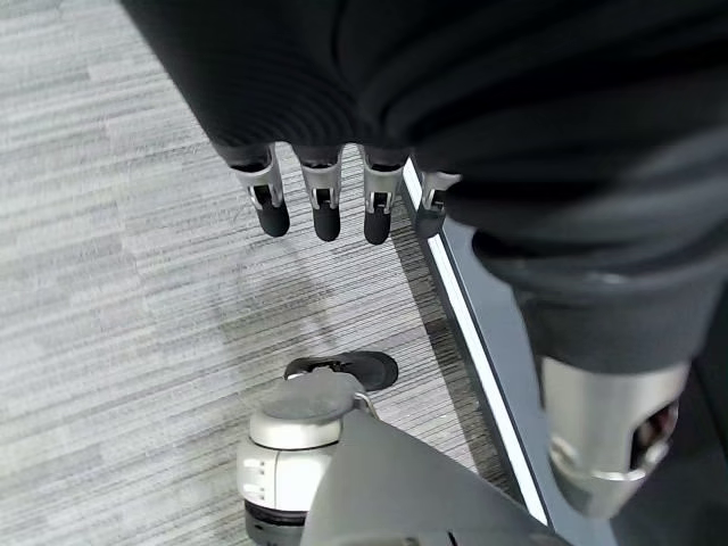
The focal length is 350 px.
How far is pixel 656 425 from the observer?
9.2cm

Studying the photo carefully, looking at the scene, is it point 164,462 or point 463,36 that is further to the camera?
point 164,462

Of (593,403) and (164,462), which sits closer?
(593,403)

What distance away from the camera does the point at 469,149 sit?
0.062m

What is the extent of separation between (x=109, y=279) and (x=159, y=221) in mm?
124

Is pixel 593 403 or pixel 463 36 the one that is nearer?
pixel 463 36

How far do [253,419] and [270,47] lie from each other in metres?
0.252

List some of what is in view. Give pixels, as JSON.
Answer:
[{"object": "grey carpet floor", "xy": [113, 283]}]

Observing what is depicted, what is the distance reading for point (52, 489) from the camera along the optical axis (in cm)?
53.9

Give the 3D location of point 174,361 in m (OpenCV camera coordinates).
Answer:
(-0.326, 0.111, 0.587)

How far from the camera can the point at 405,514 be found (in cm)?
12.3

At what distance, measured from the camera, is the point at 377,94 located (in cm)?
6.4

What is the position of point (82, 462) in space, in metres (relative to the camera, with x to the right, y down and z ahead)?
(-0.449, 0.262, 0.549)

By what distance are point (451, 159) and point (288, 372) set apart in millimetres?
580

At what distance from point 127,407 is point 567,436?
66.1cm

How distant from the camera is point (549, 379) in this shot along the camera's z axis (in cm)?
9.1

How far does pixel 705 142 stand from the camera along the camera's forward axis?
0.041m

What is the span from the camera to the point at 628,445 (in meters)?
0.096
